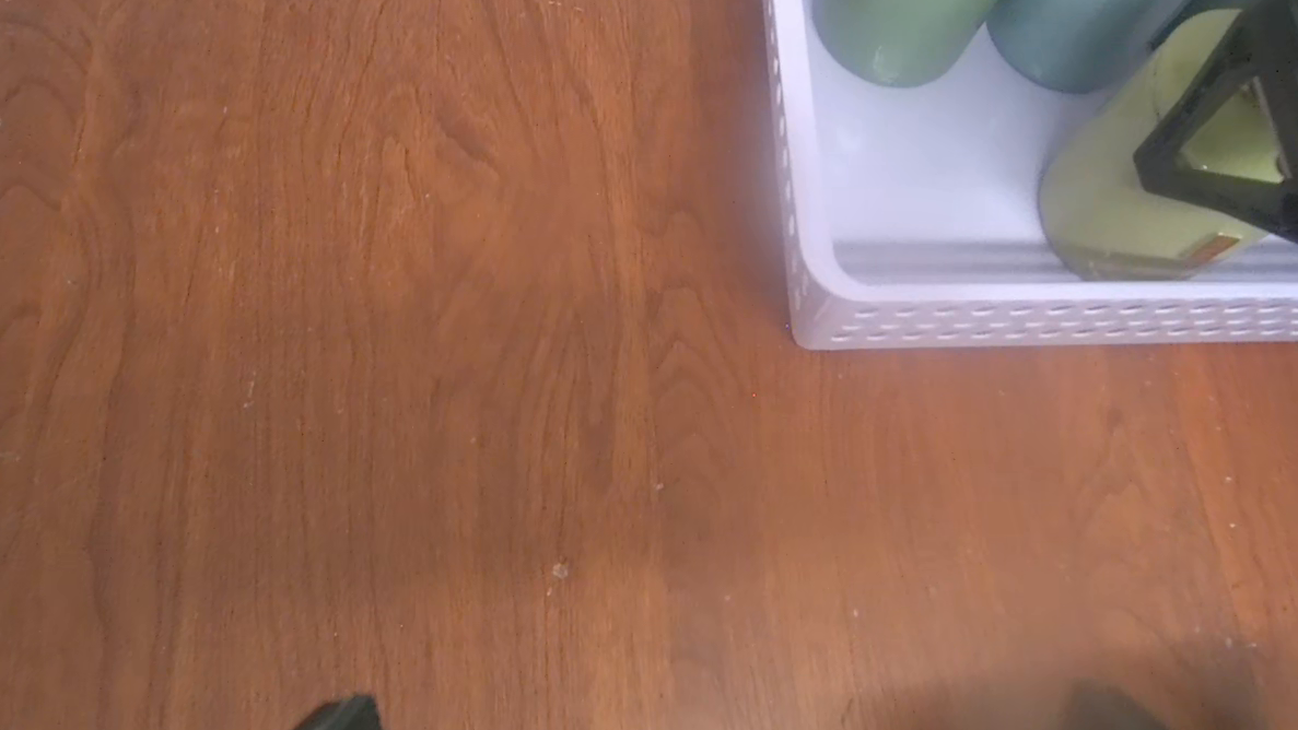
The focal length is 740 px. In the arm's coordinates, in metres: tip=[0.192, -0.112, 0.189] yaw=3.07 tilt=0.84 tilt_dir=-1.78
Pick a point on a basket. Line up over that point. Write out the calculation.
Basket: at (951, 208)
Going straight down, the gripper lands at: (653, 642)
Offset right in the image ≈ 0.131 m
Offset up in the image ≈ 0.170 m
Image right, in the arm's axes = (cos(yaw), sin(yaw)) = (cos(3.07), sin(3.07)) = (-0.997, 0.072)
Image up, in the arm's axes = (-sin(yaw), cos(yaw)) = (-0.072, -0.997)
Move = offset right × image right + offset up × image up = 0.131 × (-0.997, 0.072) + 0.170 × (-0.072, -0.997) = (-0.143, -0.160) m
Target = tip + move = (0.192, -0.112) + (-0.143, -0.160) = (0.049, -0.272) m
Distance to move = √((-0.143)² + (-0.160)²) = 0.215 m
Already lined up (within 0.02 m)? 0.215 ≥ 0.02, so no
